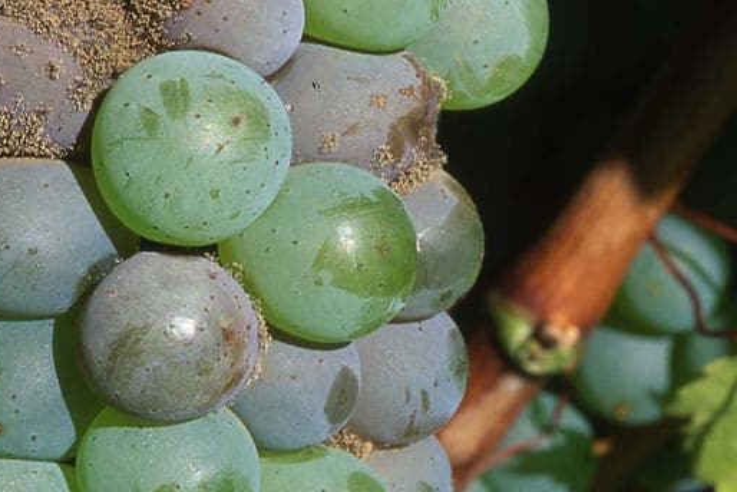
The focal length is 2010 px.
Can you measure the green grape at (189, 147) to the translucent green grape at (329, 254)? 15 mm
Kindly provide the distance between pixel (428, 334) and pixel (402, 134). 18 mm
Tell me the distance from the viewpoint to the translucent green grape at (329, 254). 158 mm
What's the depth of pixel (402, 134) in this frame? 167 mm
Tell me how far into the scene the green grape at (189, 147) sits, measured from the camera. 152 mm
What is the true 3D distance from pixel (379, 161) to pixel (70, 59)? 28 mm
